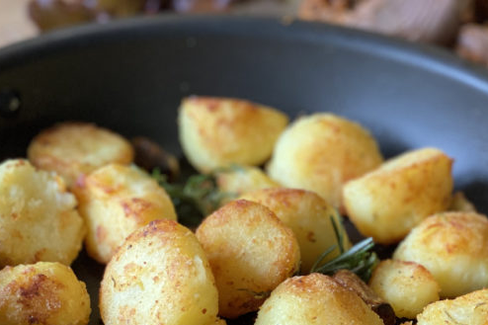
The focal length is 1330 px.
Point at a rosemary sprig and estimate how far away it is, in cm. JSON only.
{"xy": [192, 196], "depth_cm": 56.5}
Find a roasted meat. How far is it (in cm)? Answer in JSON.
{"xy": [477, 11], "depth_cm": 73.4}
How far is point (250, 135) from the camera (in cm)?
59.6
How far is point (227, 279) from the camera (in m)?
0.489
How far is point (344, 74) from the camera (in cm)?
63.2
